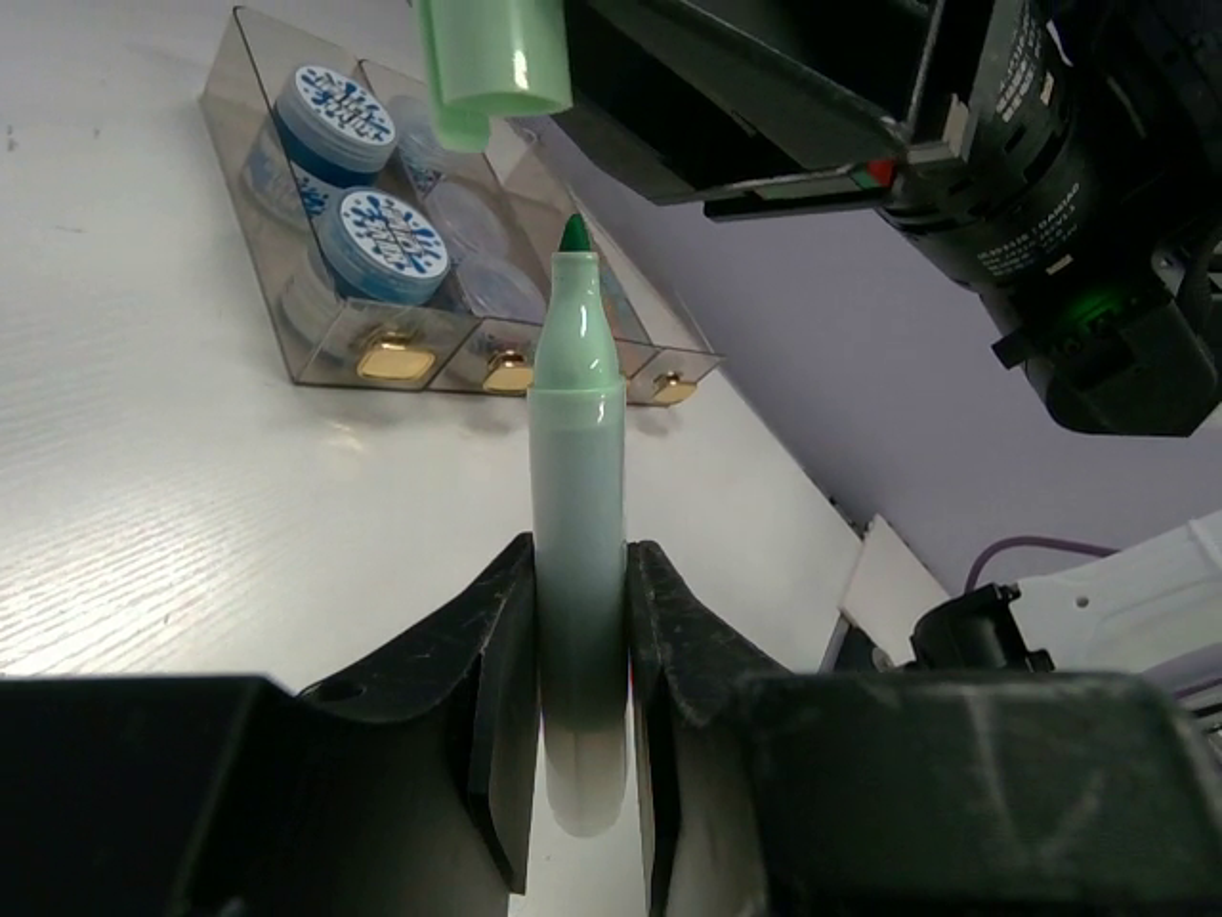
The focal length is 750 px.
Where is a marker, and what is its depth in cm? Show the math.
Location: (579, 459)
Edge pixels: (575, 214), (579, 835)
Size in the image = sqrt((579 - 575)^2 + (835 - 214)^2) = 621 px
Real size ≈ 9.9 cm
Distance = focal length * real size / size in the image = 750 * 9.9 / 621 = 12.0 cm
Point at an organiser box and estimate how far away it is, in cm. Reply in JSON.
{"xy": [287, 335], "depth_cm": 37.0}
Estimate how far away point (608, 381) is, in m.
0.11
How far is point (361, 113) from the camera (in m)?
0.41
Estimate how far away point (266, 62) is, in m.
0.41
